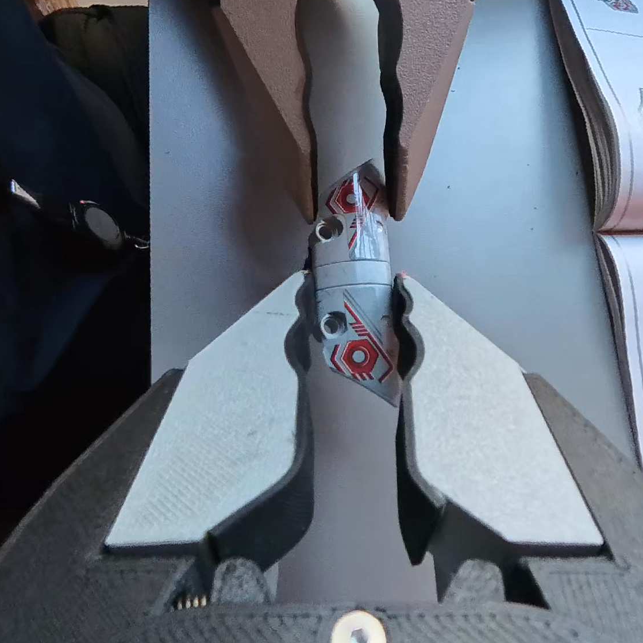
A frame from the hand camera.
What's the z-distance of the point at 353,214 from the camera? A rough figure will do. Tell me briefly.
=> About 6 inches.
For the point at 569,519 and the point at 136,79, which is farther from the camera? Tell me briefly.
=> My answer is the point at 136,79.
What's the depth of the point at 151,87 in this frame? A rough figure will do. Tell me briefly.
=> It's 8 inches away.
